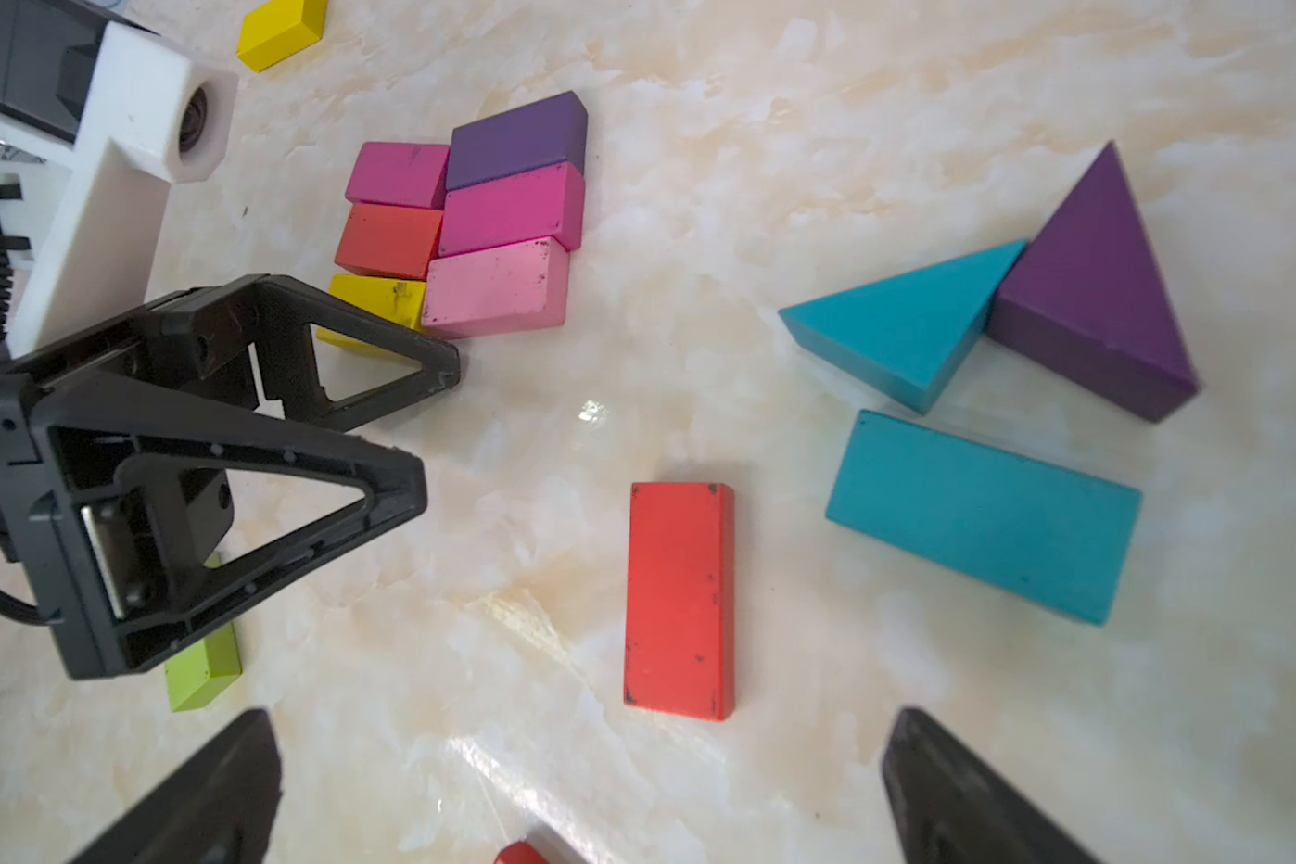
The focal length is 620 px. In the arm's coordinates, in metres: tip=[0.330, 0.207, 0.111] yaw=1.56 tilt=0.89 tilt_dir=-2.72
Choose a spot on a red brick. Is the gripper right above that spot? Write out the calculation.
Red brick: pixel (388, 238)
Going straight down, the gripper lands at: (731, 696)
Error right in the image ≈ -0.142 m
Error up in the image ≈ 0.169 m
Image right, in the arm's axes = (cos(yaw), sin(yaw)) = (cos(1.56), sin(1.56)) = (0.011, 1.000)
Image up, in the arm's axes = (-sin(yaw), cos(yaw)) = (-1.000, 0.011)
Move = error right · image right + error up · image up = -0.142 · (0.011, 1.000) + 0.169 · (-1.000, 0.011) = (-0.171, -0.140) m
Target = tip + move = (0.330, 0.207) + (-0.171, -0.140) = (0.159, 0.067) m
Length of the move = √((-0.171)² + (-0.140)²) = 0.221 m
Lined up (within 0.02 m)? 0.221 ≥ 0.02, so no
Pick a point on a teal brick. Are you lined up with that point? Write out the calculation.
Teal brick: pixel (982, 516)
Going straight down, the gripper lands at: (731, 696)
Error right in the image ≈ 0.065 m
Error up in the image ≈ 0.041 m
Image right, in the arm's axes = (cos(yaw), sin(yaw)) = (cos(1.56), sin(1.56)) = (0.011, 1.000)
Image up, in the arm's axes = (-sin(yaw), cos(yaw)) = (-1.000, 0.011)
Move = error right · image right + error up · image up = 0.065 · (0.011, 1.000) + 0.041 · (-1.000, 0.011) = (-0.040, 0.065) m
Target = tip + move = (0.330, 0.207) + (-0.040, 0.065) = (0.290, 0.272) m
Length of the move = √((-0.040)² + 0.065²) = 0.076 m
Lined up (within 0.02 m)? 0.076 ≥ 0.02, so no
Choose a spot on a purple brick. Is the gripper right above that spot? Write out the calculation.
Purple brick: pixel (518, 141)
Going straight down, the gripper lands at: (731, 696)
Error right in the image ≈ -0.072 m
Error up in the image ≈ 0.191 m
Image right, in the arm's axes = (cos(yaw), sin(yaw)) = (cos(1.56), sin(1.56)) = (0.011, 1.000)
Image up, in the arm's axes = (-sin(yaw), cos(yaw)) = (-1.000, 0.011)
Move = error right · image right + error up · image up = -0.072 · (0.011, 1.000) + 0.191 · (-1.000, 0.011) = (-0.192, -0.070) m
Target = tip + move = (0.330, 0.207) + (-0.192, -0.070) = (0.138, 0.137) m
Length of the move = √((-0.192)² + (-0.070)²) = 0.204 m
Lined up (within 0.02 m)? 0.204 ≥ 0.02, so no
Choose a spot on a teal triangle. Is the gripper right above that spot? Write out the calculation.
Teal triangle: pixel (898, 326)
Going straight down, the gripper lands at: (731, 696)
Error right in the image ≈ 0.052 m
Error up in the image ≈ 0.084 m
Image right, in the arm's axes = (cos(yaw), sin(yaw)) = (cos(1.56), sin(1.56)) = (0.011, 1.000)
Image up, in the arm's axes = (-sin(yaw), cos(yaw)) = (-1.000, 0.011)
Move = error right · image right + error up · image up = 0.052 · (0.011, 1.000) + 0.084 · (-1.000, 0.011) = (-0.083, 0.053) m
Target = tip + move = (0.330, 0.207) + (-0.083, 0.053) = (0.247, 0.260) m
Length of the move = √((-0.083)² + 0.053²) = 0.098 m
Lined up (within 0.02 m)? 0.098 ≥ 0.02, so no
